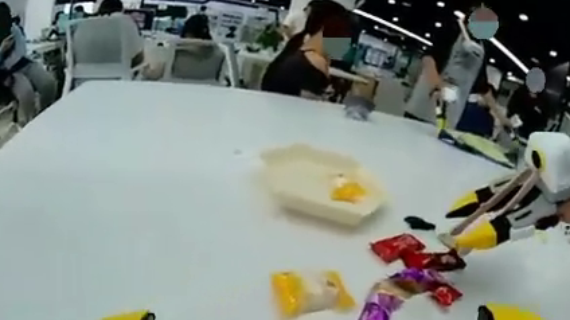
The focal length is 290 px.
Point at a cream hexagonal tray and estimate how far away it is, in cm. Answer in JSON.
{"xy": [301, 172], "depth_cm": 47.9}
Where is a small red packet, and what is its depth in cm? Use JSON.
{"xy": [394, 246], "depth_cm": 34.4}
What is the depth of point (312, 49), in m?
1.125
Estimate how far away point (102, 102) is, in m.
0.579
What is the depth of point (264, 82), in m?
1.244
